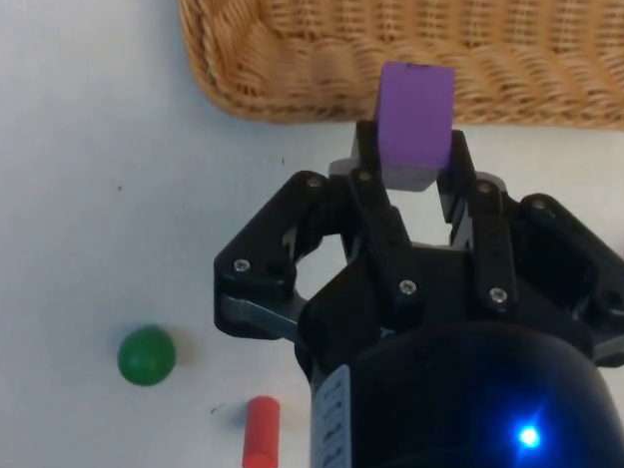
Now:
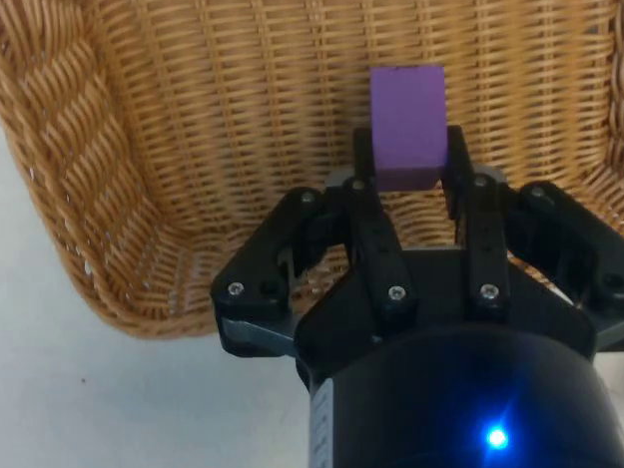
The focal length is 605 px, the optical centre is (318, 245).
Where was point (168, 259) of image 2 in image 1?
[260, 50]
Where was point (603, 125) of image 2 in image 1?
out of view
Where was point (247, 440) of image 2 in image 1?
hidden
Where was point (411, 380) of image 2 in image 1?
on the gripper
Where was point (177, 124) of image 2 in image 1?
out of view
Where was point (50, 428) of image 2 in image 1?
[71, 235]
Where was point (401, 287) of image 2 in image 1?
moved
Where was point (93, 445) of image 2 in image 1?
[110, 262]
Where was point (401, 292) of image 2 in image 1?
moved
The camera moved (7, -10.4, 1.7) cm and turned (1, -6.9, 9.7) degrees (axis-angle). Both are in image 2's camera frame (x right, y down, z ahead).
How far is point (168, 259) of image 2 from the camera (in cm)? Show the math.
Match in image 1: (260, 50)
Lens distortion: small
Without the rotation = (260, 50) rotated by (-1, 6.9, -9.7) degrees = (302, 69)
Disparity in y = 69 - 259 = -190 px
Pixels from centre = 69 - 245 = -176 px
Depth = (focal length * move down - pixels from centre * move ahead) / disparity = (605 * (-10.4) - (-176) * 1.7) / (-190) = (-6292 - (-299.2)) / (-190) = -5992.8 / (-190) = 31.5 cm
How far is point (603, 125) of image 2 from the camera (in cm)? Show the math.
Match in image 1: out of view, so can't triangulate
Depth by eye ~ 29.7 cm
